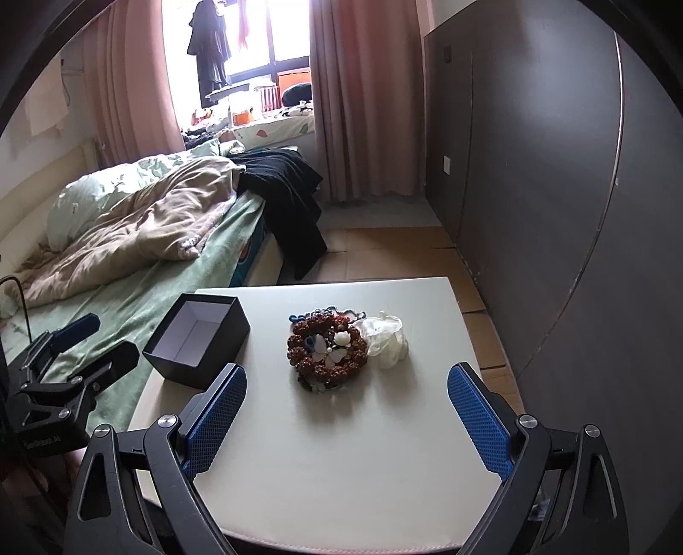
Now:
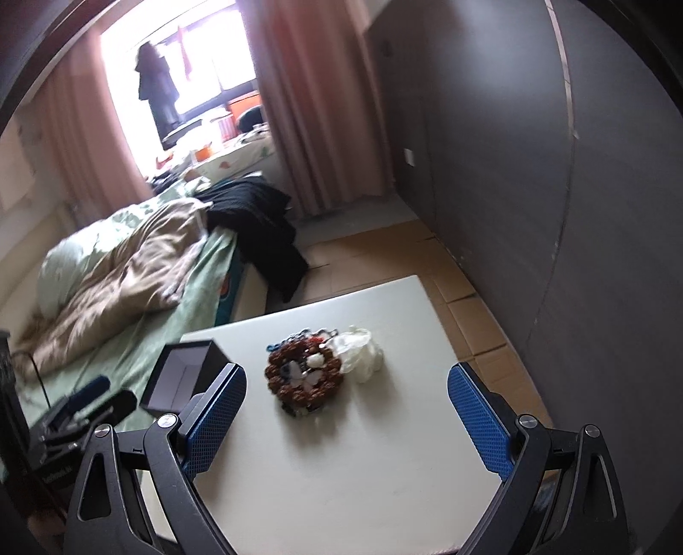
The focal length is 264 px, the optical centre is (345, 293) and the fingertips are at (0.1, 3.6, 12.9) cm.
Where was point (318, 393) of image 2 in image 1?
[341, 371]
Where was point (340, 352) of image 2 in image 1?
[369, 335]
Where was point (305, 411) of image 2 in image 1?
[322, 388]
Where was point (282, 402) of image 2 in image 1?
[299, 374]
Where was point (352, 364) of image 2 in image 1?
[380, 348]
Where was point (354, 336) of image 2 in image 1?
[384, 322]
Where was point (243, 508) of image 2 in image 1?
[243, 484]
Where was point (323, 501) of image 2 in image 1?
[328, 484]
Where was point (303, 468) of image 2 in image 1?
[312, 447]
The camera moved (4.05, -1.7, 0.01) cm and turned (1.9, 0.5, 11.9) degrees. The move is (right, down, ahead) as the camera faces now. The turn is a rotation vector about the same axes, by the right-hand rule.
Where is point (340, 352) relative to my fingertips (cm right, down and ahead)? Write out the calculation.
Same point in image 1: (369, 335)
Lens distortion: small
With the camera's turn undone = (369, 335) rotated by (-1.9, -0.5, -11.9) degrees = (376, 338)
Disparity in x = 376 - 340 = 36 px
Pixels from centre = 376 - 345 = 31 px
Depth = (focal length * move right - pixels from centre * move ahead) / disparity = (264 * 4.05 - 31 * 0.01) / 36 = (1069.2 - 0.31) / 36 = 1068.89 / 36 = 29.7 cm
Right of the camera ≈ -0.6 cm
Down from the camera ≈ 6.8 cm
From the fingertips = (right, down, depth) - fingertips = (-0.6, 6.8, 29.7) - (0.1, 3.6, 12.9) = (-0.7, 3.2, 16.8) cm
Between the fingers? no
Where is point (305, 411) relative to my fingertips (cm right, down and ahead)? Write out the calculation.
Same point in image 1: (322, 388)
Lens distortion: too large to triangulate
Depth ≈ 27.2 cm
Right of the camera ≈ -4.5 cm
Down from the camera ≈ 13.2 cm
From the fingertips = (right, down, depth) - fingertips = (-4.5, 13.2, 27.2) - (0.1, 3.6, 12.9) = (-4.6, 9.6, 14.3) cm
Between the fingers? no
